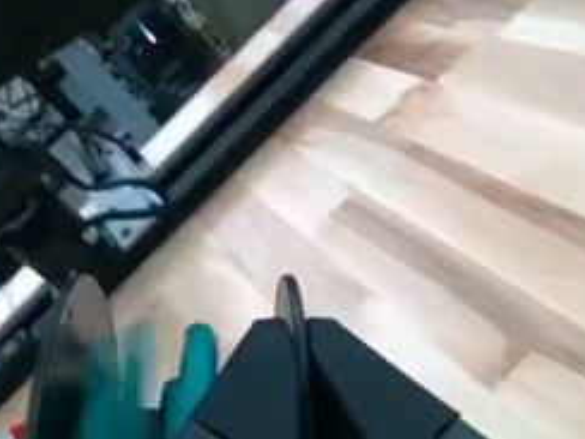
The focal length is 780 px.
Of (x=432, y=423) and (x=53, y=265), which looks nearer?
(x=432, y=423)

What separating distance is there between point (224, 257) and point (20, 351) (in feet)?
0.59

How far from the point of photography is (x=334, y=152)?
0.53m

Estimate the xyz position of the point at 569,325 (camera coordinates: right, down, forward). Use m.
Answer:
(0.113, 0.043, 0.326)

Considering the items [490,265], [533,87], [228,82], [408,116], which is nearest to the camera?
[490,265]

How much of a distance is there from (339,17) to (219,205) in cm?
18.6

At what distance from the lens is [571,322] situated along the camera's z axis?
12.82 inches

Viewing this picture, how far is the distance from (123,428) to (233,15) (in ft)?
9.14

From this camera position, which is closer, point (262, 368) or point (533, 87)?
point (262, 368)

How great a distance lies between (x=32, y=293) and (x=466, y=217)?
399mm

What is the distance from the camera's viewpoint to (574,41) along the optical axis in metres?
0.45

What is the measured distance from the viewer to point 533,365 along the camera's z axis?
32.3cm

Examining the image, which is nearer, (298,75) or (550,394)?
(550,394)

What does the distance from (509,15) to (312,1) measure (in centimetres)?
25.3

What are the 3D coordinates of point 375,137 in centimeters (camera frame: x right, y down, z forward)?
(5.3, -5.4, 51.5)

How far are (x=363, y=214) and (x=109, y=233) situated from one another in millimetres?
224

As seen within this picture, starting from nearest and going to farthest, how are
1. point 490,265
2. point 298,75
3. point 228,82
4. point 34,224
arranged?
1. point 490,265
2. point 34,224
3. point 298,75
4. point 228,82

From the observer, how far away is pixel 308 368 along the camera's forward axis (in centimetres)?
8.5

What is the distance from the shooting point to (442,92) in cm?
50.1

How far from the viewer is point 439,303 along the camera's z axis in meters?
0.38

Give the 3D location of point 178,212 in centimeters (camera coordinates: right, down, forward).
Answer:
(-9.0, -0.6, 59.7)

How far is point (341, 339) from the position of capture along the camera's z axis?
9.2 centimetres

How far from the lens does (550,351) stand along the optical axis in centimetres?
32.3
